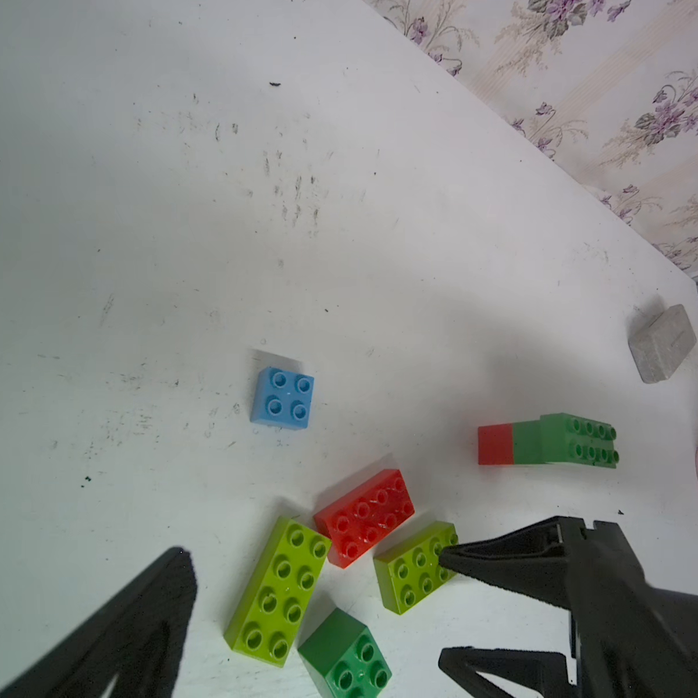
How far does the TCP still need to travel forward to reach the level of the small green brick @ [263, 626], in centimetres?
roughly 6.2 cm
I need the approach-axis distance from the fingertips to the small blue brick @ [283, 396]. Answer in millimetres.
roughly 142 mm
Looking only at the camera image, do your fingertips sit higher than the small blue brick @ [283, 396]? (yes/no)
no
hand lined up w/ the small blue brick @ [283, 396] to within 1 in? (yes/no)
no
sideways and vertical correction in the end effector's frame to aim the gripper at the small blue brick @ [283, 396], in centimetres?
left 6.5 cm, down 5.0 cm
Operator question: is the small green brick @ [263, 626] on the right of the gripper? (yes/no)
no
